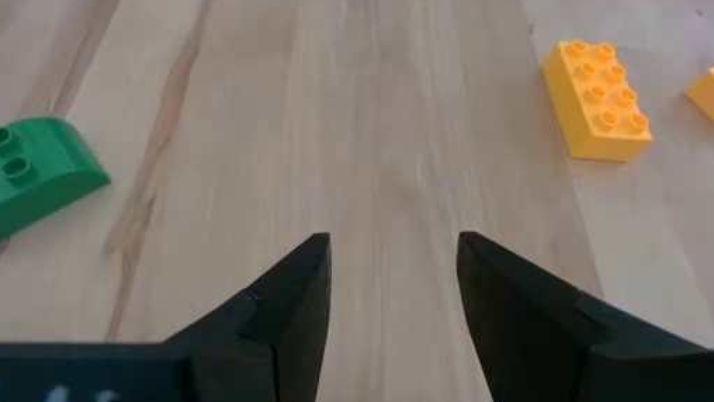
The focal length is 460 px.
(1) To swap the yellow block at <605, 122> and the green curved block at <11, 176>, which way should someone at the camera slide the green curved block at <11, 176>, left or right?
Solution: right
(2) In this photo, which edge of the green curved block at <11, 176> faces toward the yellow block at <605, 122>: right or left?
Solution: right
